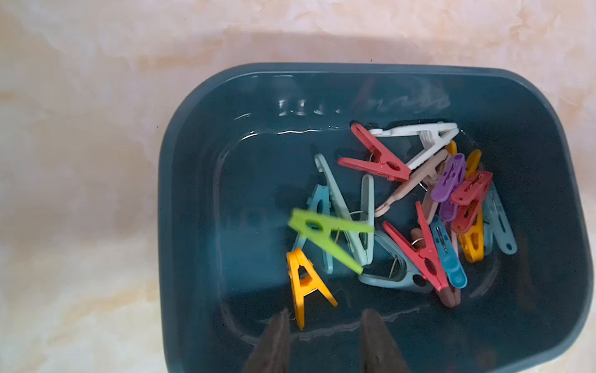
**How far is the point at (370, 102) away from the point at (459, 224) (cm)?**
10.8 cm.

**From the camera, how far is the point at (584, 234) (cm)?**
16.6 cm.

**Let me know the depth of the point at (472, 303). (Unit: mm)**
203 mm.

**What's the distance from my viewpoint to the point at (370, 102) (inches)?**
7.2 in.

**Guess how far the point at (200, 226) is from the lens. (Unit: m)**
0.159 m.

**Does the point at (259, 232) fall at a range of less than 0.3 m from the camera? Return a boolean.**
True

